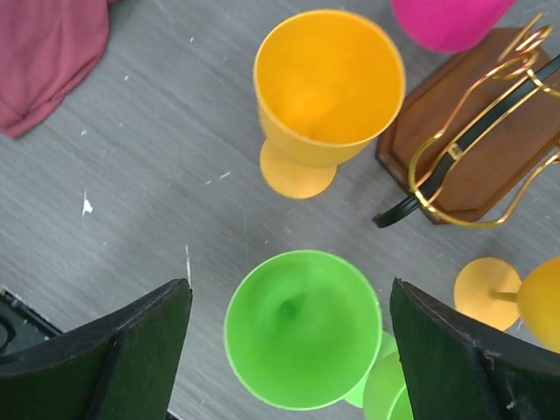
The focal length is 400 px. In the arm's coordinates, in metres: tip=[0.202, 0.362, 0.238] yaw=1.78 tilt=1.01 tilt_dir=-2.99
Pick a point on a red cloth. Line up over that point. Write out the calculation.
Red cloth: pixel (40, 42)
Going straight down, the gripper lands at: (275, 291)
Gap right in the image ≈ -0.205 m
Gap up in the image ≈ 0.219 m
Image right, in the arm's axes = (cos(yaw), sin(yaw)) = (cos(1.78), sin(1.78)) = (-0.208, 0.978)
Image up, in the arm's axes = (-sin(yaw), cos(yaw)) = (-0.978, -0.208)
Move = gap right * image right + gap up * image up = -0.205 * (-0.208, 0.978) + 0.219 * (-0.978, -0.208) = (-0.172, -0.246) m
Target = tip + move = (0.202, 0.362) + (-0.172, -0.246) = (0.030, 0.116) m
Length of the move = sqrt((-0.172)^2 + (-0.246)^2) = 0.300 m
Already lined up (within 0.02 m)? 0.300 >= 0.02, so no
